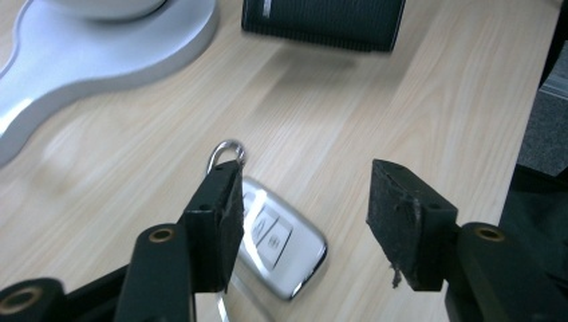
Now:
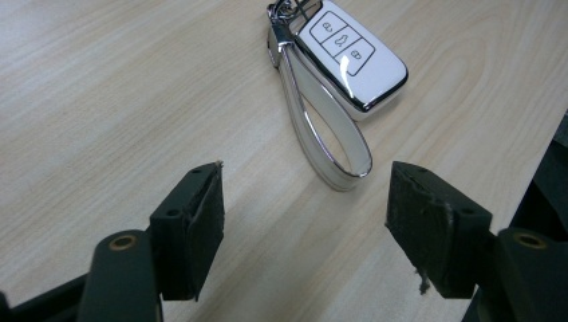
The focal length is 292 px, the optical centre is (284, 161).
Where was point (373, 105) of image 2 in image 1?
[294, 294]
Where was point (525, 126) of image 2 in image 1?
hidden
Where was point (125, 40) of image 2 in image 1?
[71, 259]
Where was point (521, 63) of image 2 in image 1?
[447, 183]
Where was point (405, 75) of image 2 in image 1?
[322, 252]
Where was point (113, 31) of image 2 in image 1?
[60, 250]
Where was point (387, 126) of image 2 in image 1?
[318, 297]
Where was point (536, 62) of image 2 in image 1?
[462, 177]
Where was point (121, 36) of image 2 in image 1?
[67, 255]
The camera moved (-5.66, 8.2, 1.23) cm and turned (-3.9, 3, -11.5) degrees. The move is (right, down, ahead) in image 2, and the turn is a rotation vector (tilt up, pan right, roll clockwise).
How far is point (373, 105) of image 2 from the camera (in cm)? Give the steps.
Match in image 1: (294, 294)
Lens distortion: small
Without the rotation = (294, 294) rotated by (3.9, -3, 11.5) degrees = (255, 269)
Disparity in y = 269 − 105 = 164 px
Pixels from centre = 269 − 161 = 108 px
Depth = (focal length × move down − pixels from centre × move ahead) ÷ disparity = (292 × 8.2 − 108 × 1.23) ÷ 164 = (2394.4 − 132.84) ÷ 164 = 2261.56 ÷ 164 = 13.8 cm
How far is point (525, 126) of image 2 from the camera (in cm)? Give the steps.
Match in image 1: hidden, so can't triangulate
Estimated depth ≈ 16.0 cm
